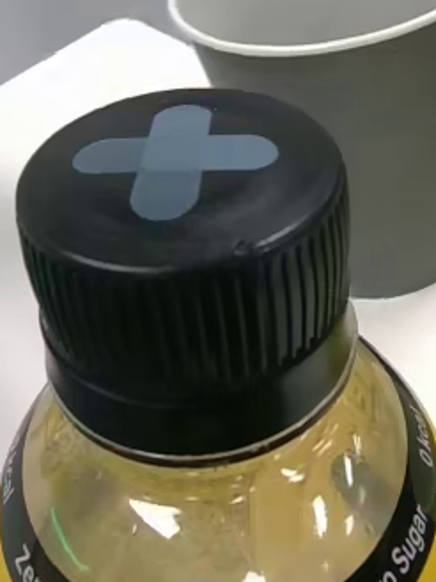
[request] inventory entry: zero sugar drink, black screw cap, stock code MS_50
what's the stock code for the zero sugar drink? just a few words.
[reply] stock code MS_50
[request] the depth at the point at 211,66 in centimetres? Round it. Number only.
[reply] 39
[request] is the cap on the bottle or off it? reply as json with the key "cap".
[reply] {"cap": "on"}
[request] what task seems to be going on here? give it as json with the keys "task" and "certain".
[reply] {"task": "possibly reaching for the bottle with the black cap", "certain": false}
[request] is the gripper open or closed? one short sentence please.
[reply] i can't tell, since no part of the gripper is visible in the photo.
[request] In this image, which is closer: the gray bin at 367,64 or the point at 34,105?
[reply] gray bin at 367,64
